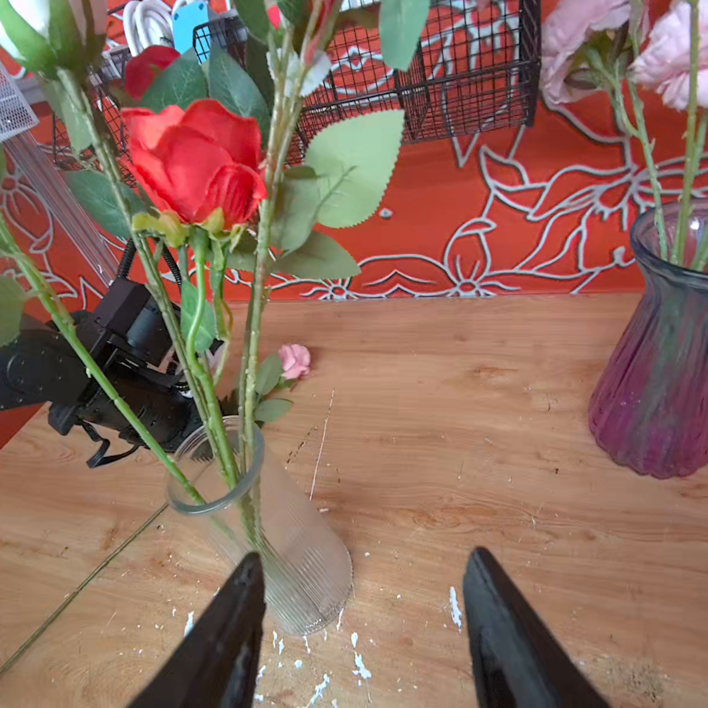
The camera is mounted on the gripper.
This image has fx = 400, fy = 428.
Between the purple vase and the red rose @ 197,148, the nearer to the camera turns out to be the red rose.
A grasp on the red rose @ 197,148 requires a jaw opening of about 5.6 centimeters.
